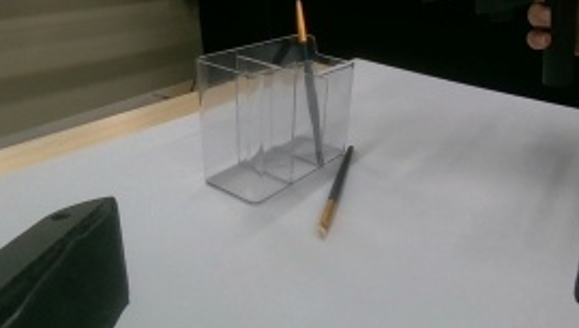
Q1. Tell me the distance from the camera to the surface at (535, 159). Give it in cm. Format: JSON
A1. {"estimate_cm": 43.5}

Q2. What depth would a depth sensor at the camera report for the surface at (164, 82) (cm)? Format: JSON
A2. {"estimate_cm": 195.7}

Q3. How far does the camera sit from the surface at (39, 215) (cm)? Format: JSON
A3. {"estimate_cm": 33.0}

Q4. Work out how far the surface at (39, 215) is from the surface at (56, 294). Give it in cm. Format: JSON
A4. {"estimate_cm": 29.9}

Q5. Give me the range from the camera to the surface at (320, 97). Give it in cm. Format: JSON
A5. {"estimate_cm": 36.8}

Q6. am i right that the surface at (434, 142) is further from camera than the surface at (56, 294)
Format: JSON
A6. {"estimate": true}

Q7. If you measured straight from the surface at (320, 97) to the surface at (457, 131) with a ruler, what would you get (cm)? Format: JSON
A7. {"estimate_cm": 19.7}

